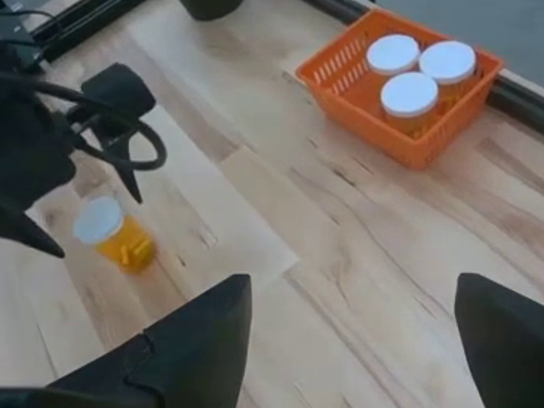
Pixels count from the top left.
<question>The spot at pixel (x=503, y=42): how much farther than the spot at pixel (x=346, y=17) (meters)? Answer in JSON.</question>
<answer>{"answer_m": 1.050}</answer>
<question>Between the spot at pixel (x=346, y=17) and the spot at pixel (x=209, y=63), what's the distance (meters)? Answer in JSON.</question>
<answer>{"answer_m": 0.173}</answer>
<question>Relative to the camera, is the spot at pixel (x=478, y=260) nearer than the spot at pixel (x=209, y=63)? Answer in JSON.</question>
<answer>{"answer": true}</answer>
